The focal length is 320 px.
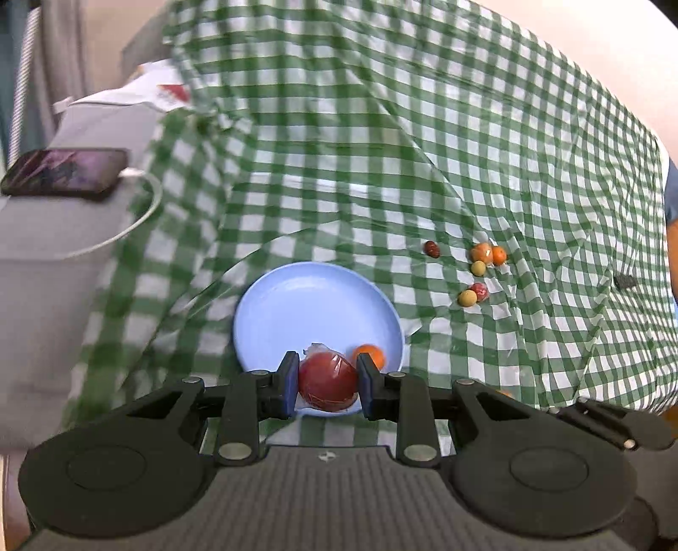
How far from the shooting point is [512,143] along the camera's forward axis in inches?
23.48

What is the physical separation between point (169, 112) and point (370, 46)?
0.395 metres

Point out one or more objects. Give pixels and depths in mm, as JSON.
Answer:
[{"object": "wrapped red fruit", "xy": [327, 381], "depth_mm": 125}, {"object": "blue plate", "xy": [305, 305], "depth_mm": 389}, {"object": "checkered table", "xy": [382, 148], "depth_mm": 542}]

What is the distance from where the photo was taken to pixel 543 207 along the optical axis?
23.66 inches

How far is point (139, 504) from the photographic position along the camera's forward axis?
0.122 ft

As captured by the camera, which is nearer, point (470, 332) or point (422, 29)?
point (470, 332)

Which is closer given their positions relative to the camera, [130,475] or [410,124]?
[130,475]

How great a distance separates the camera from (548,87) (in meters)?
0.528

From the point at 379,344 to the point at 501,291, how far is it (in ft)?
0.860

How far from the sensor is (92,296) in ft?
0.713

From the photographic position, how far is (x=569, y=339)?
0.449 m

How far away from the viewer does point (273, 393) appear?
0.319 ft

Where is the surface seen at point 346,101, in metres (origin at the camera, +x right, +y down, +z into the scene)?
(0.032, -0.336, 0.513)

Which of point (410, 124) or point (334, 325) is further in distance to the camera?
point (410, 124)

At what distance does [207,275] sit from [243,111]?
1.160 feet

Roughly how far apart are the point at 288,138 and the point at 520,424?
0.603 m

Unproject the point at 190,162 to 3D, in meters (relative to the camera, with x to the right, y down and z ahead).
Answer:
(-0.195, -0.168, 0.389)

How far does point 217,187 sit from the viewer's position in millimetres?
438
